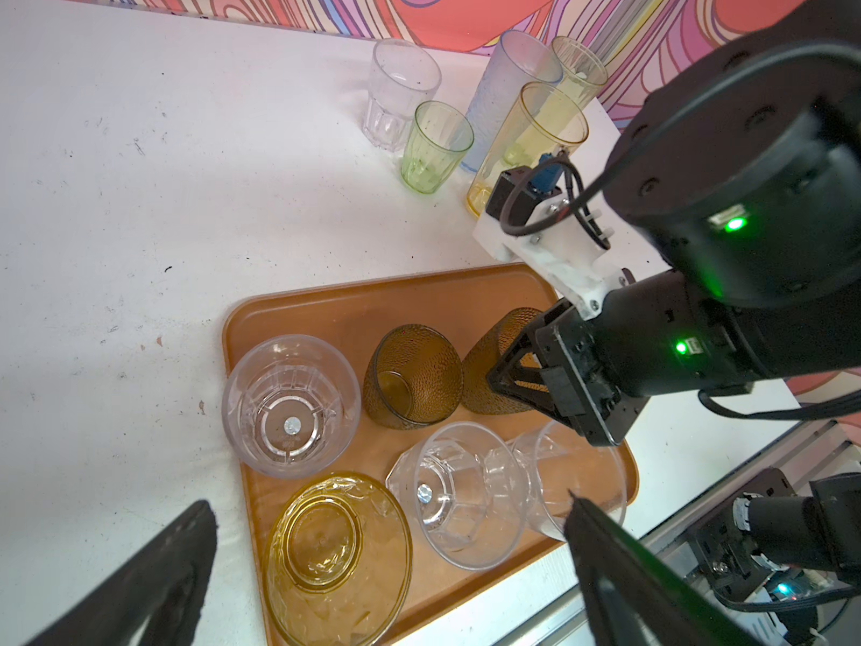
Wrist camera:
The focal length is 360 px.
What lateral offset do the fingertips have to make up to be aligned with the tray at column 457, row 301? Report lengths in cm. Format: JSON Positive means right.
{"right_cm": 8.1}

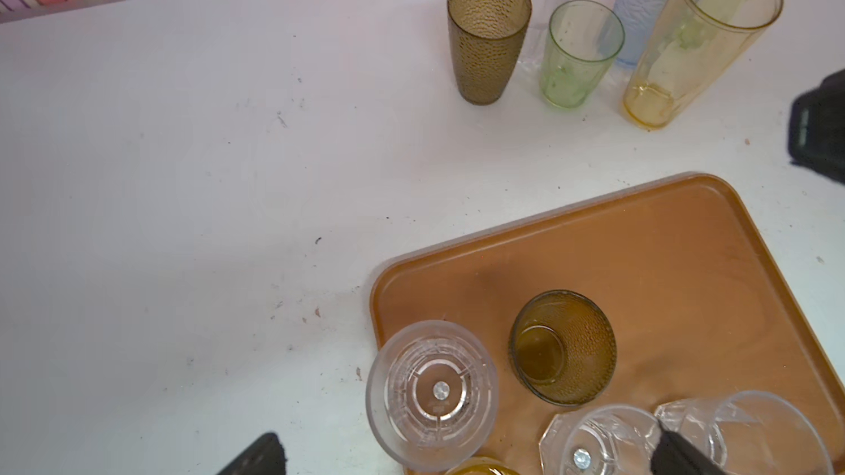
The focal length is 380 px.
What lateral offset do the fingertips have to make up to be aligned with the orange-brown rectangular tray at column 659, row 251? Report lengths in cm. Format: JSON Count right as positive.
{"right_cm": 19.2}

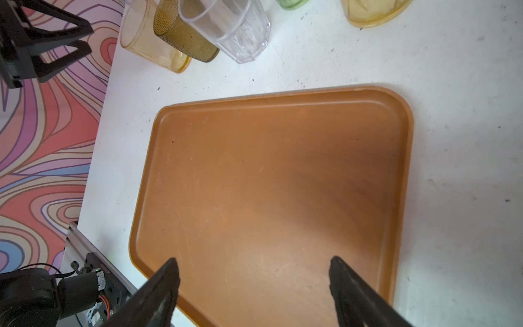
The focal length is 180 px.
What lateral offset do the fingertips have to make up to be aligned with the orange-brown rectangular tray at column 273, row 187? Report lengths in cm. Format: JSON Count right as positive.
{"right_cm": 2.7}

